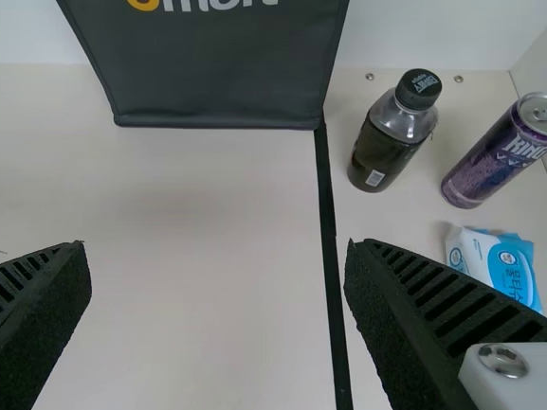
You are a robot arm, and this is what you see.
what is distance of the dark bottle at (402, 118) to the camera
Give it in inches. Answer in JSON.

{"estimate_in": 15.1}

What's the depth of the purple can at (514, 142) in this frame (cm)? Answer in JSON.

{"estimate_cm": 37.5}

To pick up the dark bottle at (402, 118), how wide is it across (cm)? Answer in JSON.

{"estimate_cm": 6.8}

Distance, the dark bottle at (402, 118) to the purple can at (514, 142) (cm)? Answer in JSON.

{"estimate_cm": 11.4}

